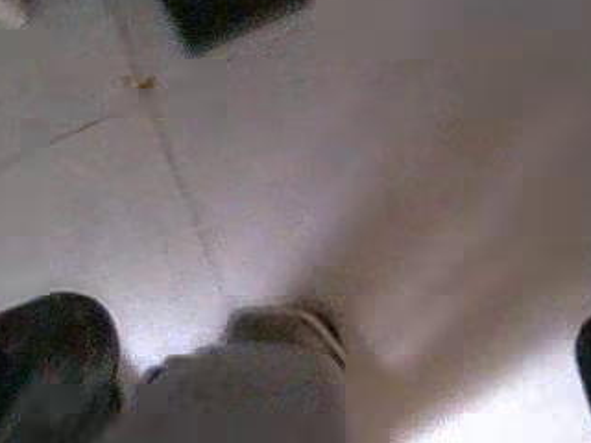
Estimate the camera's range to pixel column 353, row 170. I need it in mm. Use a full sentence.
Pixel column 353, row 170 has a depth from the camera of 586 millimetres.

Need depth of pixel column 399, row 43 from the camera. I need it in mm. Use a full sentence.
Looking through the camera, pixel column 399, row 43 is about 586 millimetres away.

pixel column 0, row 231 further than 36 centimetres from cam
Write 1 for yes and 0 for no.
1

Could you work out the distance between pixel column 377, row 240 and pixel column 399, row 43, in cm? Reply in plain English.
Straight-line distance, pixel column 377, row 240 to pixel column 399, row 43: 15 centimetres.

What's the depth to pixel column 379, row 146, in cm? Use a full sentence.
From the viewpoint of this photo, pixel column 379, row 146 is 58 centimetres away.

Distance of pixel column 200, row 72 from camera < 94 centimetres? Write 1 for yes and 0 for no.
1

